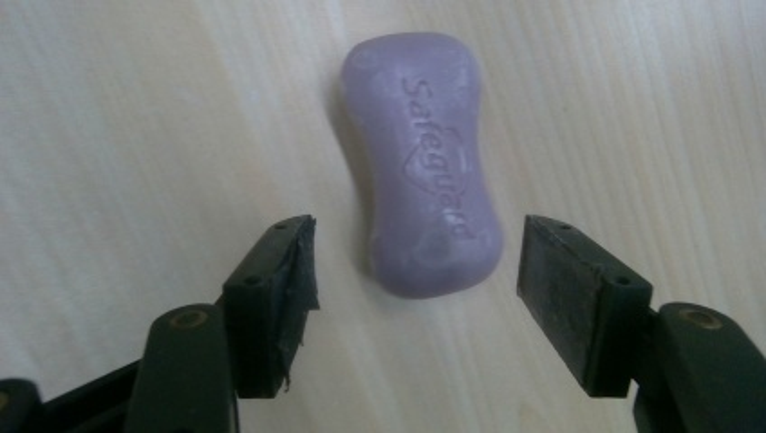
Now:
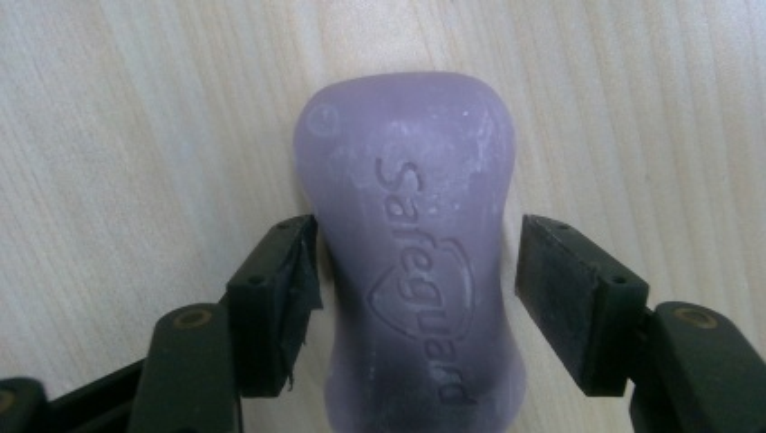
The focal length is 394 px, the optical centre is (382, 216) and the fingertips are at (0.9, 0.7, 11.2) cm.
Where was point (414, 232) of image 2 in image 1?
[428, 123]
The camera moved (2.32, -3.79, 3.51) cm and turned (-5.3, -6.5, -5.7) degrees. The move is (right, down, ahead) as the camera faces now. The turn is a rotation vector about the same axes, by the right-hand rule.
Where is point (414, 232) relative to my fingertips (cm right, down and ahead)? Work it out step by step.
In image 1: (428, 123)
Lens distortion: small
Corrected for the turn = (428, 123) rotated by (5.3, 6.5, 5.7) degrees = (487, 89)
Parallax in y = 89 - 232 = -143 px
Pixels from centre = 89 - 216 = -127 px
Depth = (focal length * move down - pixels from centre * move ahead) / parallax = (394 * (-3.79) - (-127) * 3.51) / (-143) = (-1493.26 - (-445.77)) / (-143) = -1047.49 / (-143) = 7.3 cm
Right of the camera = (x - centre x) * depth / focal length = (414 - 382) * 7.3 / 394 = 0.6 cm
Down from the camera = (y - centre y) * depth / focal length = (232 - 216) * 7.3 / 394 = 0.3 cm
Offset = (right, down, depth) - fingertips = (0.6, 0.3, 7.3) - (0.9, 0.7, 11.2) = (-0.3, -0.4, -3.9) cm
Between the fingers? maybe
